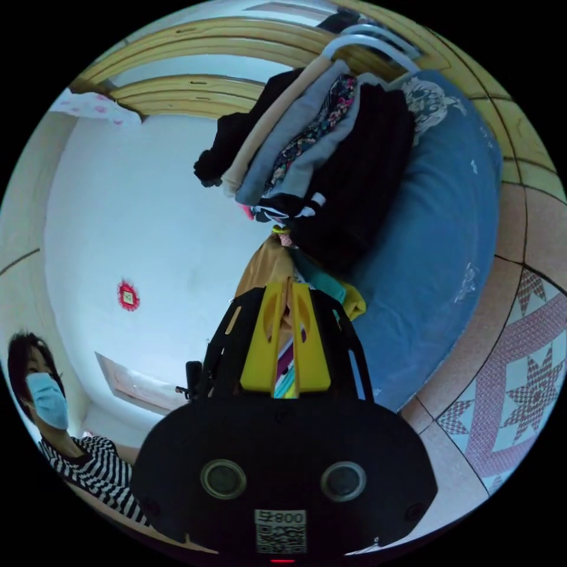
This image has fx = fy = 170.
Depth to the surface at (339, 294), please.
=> 9.3 inches
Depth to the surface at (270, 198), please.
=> 9.4 inches
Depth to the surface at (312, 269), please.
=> 11.5 inches
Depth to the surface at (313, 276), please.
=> 11.0 inches
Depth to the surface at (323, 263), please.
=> 12.2 inches
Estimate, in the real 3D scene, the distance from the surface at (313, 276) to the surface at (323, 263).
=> 1.9 inches
